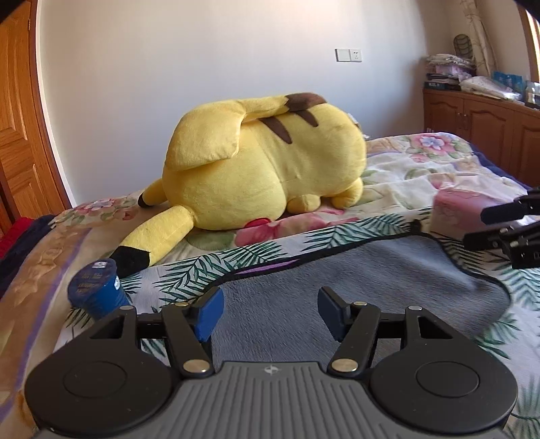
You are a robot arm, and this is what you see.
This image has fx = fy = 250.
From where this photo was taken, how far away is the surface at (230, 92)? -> 47.5 in
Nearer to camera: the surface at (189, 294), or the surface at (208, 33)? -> The surface at (189, 294)
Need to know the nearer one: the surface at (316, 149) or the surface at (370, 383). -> The surface at (370, 383)
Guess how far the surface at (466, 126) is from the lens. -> 41.4 in
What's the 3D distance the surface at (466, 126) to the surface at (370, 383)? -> 65.0 in
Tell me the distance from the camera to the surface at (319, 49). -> 45.0 in
